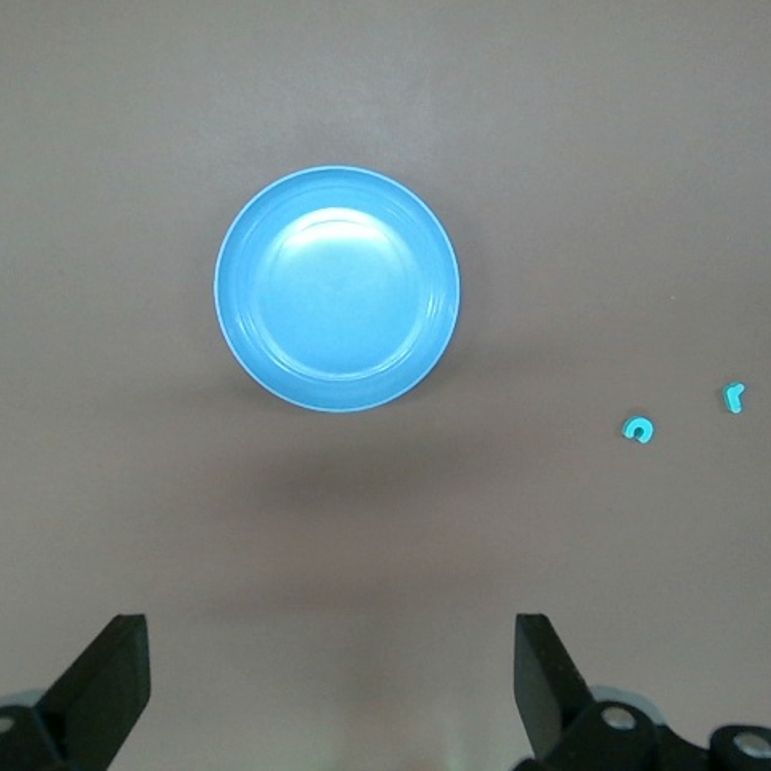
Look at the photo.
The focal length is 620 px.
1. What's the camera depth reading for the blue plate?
The depth is 0.519 m.
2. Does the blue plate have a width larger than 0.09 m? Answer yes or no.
Yes.
